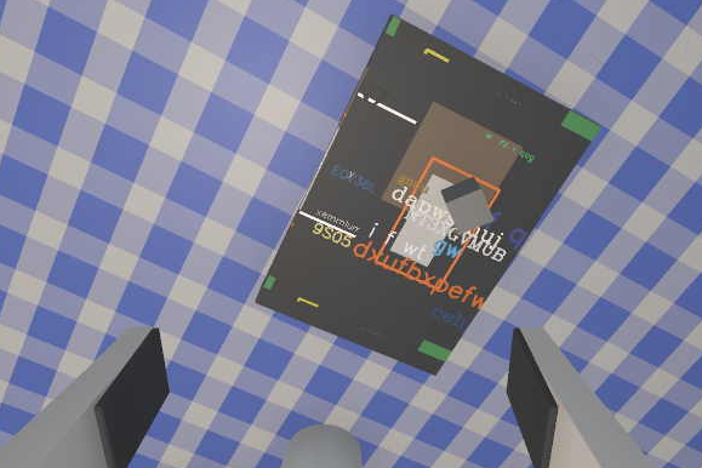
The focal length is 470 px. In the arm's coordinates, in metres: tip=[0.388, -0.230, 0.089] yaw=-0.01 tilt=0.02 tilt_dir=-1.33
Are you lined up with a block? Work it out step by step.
Block: pixel (467, 205)
Going straight down, the gripper lands at: (355, 177)
Offset right in the image ≈ 0.065 m
Offset up in the image ≈ -0.010 m
Image right, in the arm's axes = (cos(yaw), sin(yaw)) = (cos(-0.01), sin(-0.01)) = (1.000, -0.010)
Image up, in the arm's axes = (-sin(yaw), cos(yaw)) = (0.010, 1.000)
Move = offset right · image right + offset up · image up = 0.065 · (1.000, -0.010) + (-0.010) · (0.010, 1.000) = (0.065, -0.011) m
Goal = tip + move = (0.388, -0.230) + (0.065, -0.011) = (0.453, -0.241) m
Length of the move = √(0.065² + (-0.011)²) = 0.066 m
Lined up (within 0.02 m)? 0.066 ≥ 0.02, so no
